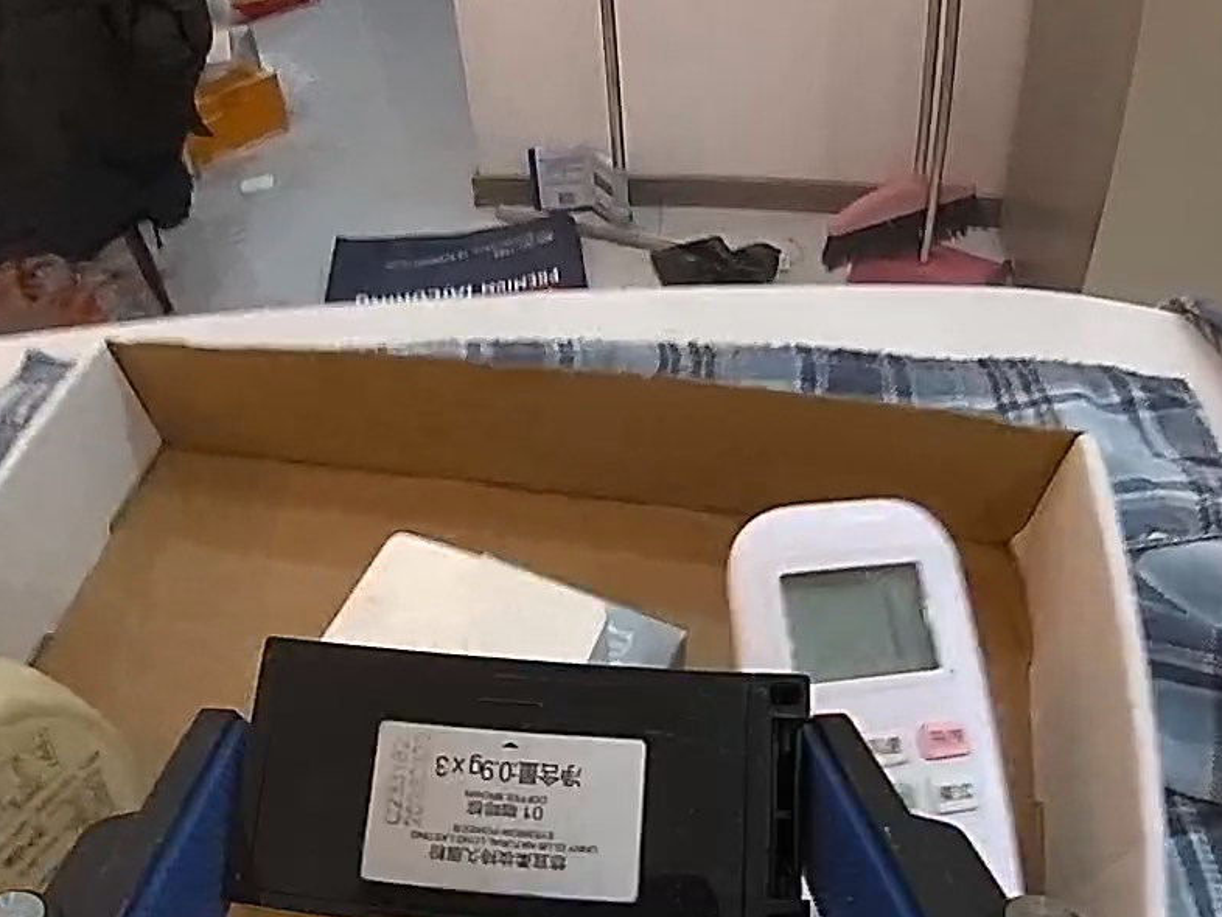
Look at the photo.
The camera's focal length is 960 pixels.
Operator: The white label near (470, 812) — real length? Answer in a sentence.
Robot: A ruler laid along the white label near (470, 812) would read about 0.031 m.
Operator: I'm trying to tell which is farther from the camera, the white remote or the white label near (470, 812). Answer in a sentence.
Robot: Given the white remote and the white label near (470, 812), the farther one from the lens is the white remote.
